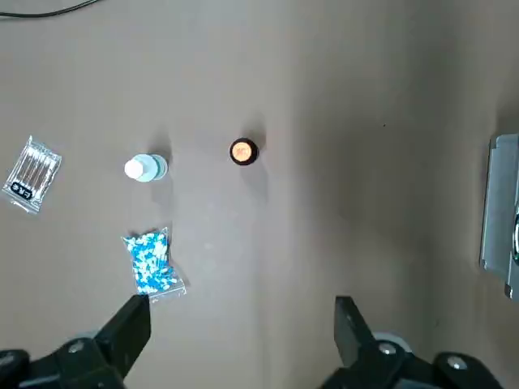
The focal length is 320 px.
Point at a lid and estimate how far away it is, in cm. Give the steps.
Position in the image: (499, 212)
Edge pixels: (499, 135), (499, 277)
Size in pixels = 277 - 135 = 142 px
True size ~ 24.5 cm
Depth = focal length * true size / size in pixels = 320 * 24.5 / 142 = 55.2 cm
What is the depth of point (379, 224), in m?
0.58
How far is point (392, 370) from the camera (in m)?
0.09
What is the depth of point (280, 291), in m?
0.60
